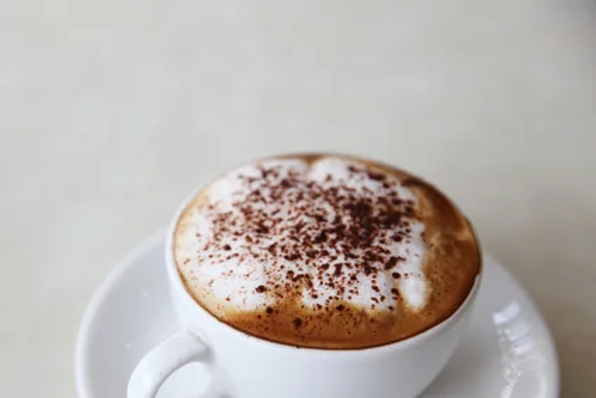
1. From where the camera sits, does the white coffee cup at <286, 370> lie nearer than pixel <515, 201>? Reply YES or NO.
YES
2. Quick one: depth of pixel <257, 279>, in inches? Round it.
Depth: 16in.
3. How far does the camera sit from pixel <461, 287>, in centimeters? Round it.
Close to 42cm.
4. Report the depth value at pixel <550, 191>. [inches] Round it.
It's 22in away.
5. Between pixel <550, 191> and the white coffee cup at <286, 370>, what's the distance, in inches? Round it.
They're about 9in apart.
